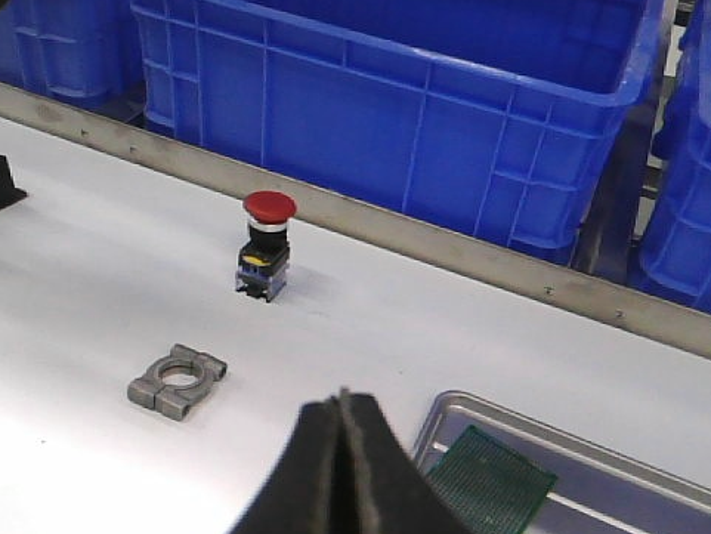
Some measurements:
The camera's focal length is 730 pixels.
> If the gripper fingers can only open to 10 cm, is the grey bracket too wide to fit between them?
No.
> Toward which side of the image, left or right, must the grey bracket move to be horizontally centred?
Right.
